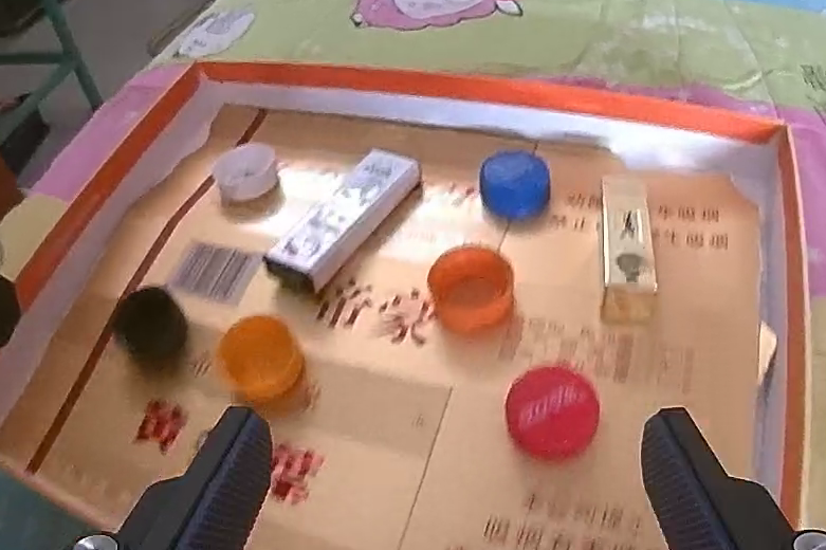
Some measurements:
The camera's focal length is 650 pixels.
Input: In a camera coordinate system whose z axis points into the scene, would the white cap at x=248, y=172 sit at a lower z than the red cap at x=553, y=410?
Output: no
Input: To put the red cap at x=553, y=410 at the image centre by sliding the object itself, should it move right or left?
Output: left
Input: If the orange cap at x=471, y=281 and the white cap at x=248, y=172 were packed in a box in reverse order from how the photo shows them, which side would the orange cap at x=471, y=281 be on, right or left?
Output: left
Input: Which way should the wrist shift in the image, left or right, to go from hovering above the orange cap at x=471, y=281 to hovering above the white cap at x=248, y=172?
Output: left
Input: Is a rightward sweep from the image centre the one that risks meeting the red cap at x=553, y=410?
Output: yes
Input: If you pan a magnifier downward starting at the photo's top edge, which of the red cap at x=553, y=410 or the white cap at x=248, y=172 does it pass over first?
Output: the white cap
